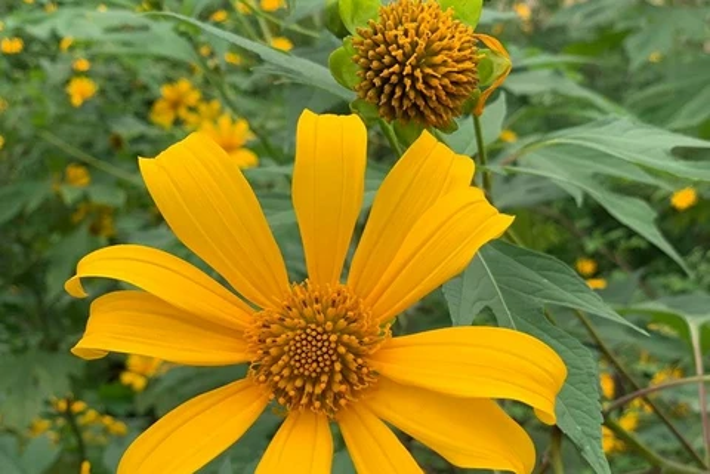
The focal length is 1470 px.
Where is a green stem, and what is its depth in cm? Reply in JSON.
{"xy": [89, 159], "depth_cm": 64.2}
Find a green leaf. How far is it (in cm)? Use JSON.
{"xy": [278, 59], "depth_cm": 34.5}
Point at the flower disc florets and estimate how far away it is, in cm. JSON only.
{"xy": [315, 348], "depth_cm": 35.8}
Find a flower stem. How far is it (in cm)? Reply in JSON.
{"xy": [482, 156], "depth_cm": 37.0}
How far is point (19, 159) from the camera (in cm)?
68.8
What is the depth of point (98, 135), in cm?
68.8
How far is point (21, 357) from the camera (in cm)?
62.3
